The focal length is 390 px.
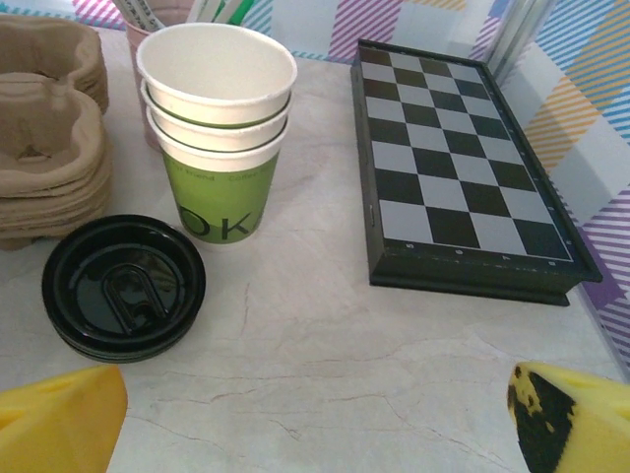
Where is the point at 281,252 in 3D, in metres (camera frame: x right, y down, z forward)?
(-0.024, 0.012, 0.321)

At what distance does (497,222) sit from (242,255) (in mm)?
217

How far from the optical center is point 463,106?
1.458 feet

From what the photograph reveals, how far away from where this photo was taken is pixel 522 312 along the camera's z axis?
0.324m

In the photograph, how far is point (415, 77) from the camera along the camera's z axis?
469mm

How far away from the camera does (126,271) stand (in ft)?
0.829

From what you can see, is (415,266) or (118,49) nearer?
(415,266)

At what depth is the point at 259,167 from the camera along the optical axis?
0.794 ft

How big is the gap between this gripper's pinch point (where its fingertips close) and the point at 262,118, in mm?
159

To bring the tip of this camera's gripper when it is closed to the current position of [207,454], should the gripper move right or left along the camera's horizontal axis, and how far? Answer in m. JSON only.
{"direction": "left", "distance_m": 0.061}

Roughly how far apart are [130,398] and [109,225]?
108 mm

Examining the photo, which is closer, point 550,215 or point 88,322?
point 88,322

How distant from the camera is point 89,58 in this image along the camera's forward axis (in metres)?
0.310

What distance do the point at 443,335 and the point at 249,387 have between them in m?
0.151

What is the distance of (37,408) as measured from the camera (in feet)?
0.225

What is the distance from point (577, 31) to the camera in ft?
1.522

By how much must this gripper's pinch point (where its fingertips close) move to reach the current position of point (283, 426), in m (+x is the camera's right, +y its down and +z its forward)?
(-0.018, 0.081, 0.145)

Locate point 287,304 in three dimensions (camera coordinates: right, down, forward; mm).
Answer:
(-17, 50, 291)

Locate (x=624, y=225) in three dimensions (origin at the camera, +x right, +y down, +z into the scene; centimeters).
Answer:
(31.5, -1.3, 38.4)

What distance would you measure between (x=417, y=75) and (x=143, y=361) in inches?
17.00

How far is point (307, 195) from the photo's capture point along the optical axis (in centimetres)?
36.8

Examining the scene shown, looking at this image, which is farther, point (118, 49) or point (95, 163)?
point (118, 49)

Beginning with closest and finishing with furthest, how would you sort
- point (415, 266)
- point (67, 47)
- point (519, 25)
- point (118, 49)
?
point (415, 266), point (67, 47), point (118, 49), point (519, 25)

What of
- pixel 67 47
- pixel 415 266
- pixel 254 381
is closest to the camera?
pixel 254 381

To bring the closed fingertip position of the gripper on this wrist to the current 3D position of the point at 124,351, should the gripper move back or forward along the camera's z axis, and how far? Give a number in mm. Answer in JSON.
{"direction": "forward", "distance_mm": 123}

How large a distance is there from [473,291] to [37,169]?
1.147ft

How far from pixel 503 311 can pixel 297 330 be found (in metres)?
0.176
